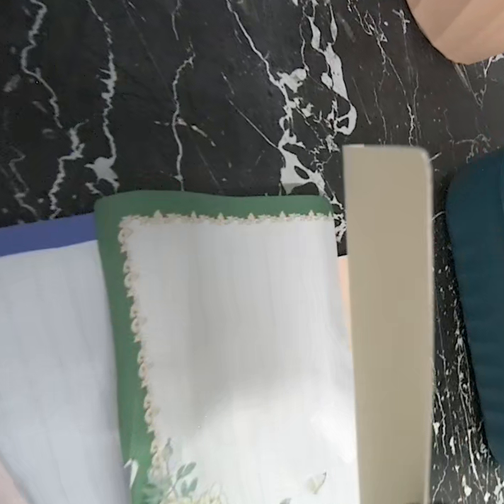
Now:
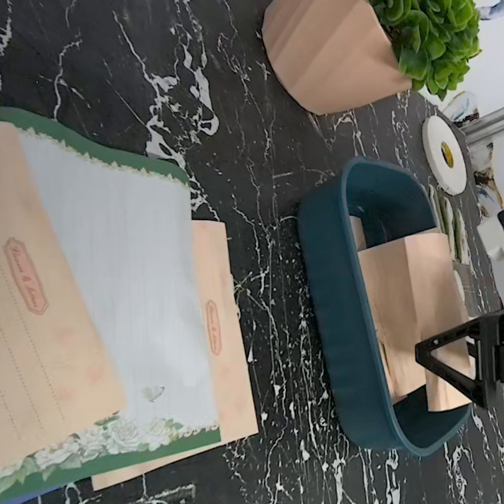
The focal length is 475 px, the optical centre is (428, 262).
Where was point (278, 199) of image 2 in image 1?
hidden
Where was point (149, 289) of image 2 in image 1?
[301, 365]
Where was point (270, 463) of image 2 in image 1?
out of view
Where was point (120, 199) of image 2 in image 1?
[261, 264]
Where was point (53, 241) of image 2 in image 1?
[197, 350]
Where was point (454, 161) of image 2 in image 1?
out of view
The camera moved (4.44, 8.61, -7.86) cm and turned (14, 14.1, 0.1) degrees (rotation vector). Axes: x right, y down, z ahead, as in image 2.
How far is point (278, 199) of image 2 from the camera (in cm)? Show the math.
In image 1: hidden, so can't triangulate
Depth by eye ≈ 40.0 cm
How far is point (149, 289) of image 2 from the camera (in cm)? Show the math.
In image 1: (301, 365)
Lens distortion: small, but non-square pixels can throw off triangulation
Depth by eye ≈ 27.3 cm
